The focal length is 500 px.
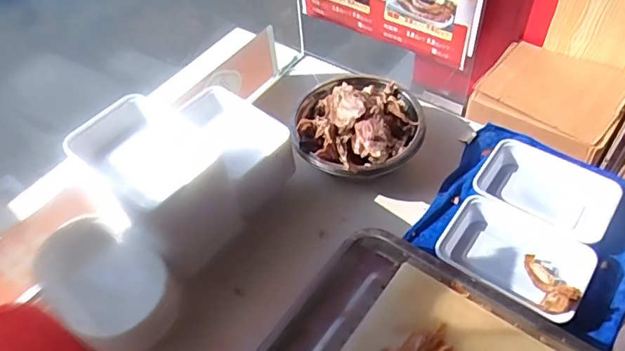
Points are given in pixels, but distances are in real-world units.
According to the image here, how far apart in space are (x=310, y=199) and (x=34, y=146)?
373 millimetres

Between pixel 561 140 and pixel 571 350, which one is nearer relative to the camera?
pixel 571 350

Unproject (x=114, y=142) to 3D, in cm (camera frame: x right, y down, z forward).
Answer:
(-23.5, -3.9, 58.9)

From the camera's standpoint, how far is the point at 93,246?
0.617 m

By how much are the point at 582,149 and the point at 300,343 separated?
41.14 inches

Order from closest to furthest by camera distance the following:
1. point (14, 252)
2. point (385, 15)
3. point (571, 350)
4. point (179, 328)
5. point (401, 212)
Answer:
point (571, 350) → point (179, 328) → point (14, 252) → point (401, 212) → point (385, 15)

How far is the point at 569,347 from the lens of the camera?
51.8 cm

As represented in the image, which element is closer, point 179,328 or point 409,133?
point 179,328

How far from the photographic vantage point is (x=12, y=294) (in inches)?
24.88

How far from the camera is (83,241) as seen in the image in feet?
2.009

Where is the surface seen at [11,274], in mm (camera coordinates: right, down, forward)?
(-380, 125, 630)

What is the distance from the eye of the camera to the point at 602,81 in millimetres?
1466

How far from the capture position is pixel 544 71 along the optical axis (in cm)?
147.8

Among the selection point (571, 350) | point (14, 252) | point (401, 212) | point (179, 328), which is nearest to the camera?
point (571, 350)

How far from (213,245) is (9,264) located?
0.262 metres

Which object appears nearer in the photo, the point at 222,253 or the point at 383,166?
the point at 222,253

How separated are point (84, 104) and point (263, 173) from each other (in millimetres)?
249

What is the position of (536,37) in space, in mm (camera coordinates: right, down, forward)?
(758, -466, 1683)

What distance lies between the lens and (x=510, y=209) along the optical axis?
64.7cm

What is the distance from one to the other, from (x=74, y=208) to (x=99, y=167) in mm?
101

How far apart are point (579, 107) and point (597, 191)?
1.095m

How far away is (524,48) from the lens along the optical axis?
55.42 inches

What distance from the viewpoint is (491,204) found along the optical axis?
646 millimetres
